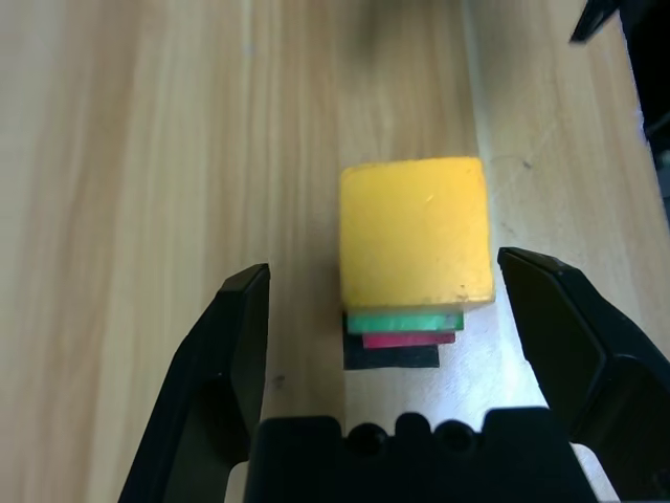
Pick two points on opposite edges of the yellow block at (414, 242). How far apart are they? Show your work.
Real size ≈ 4.8 cm
Endpoints: (409, 162), (418, 305)
Apparent size = √((418 - 409)² + (305 - 162)²) = 143 px
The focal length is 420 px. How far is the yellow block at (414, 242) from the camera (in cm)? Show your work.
Depth = focal length × real size / apparent size = 420 × 4.8 / 143 = 14.1 cm
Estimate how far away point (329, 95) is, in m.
0.253
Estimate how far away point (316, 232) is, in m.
0.233
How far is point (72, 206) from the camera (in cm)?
25.4
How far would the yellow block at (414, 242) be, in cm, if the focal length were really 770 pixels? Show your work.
Depth = focal length × real size / apparent size = 770 × 4.8 / 143 = 25.8 cm
